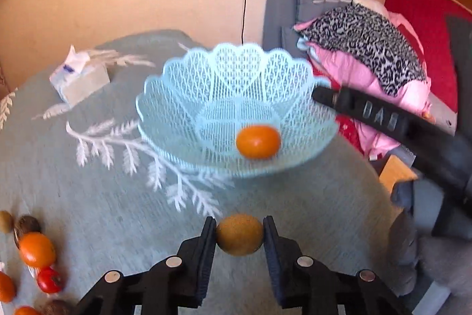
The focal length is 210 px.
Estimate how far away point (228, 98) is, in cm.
27.0
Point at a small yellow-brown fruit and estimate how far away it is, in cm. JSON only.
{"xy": [240, 234], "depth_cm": 10.3}
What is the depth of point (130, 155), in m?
0.210
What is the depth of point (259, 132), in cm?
19.5
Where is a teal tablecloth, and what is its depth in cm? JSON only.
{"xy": [107, 203], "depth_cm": 17.1}
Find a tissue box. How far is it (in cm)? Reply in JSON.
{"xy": [80, 77], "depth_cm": 23.9}
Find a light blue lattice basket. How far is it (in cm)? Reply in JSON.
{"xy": [181, 109], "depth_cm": 24.4}
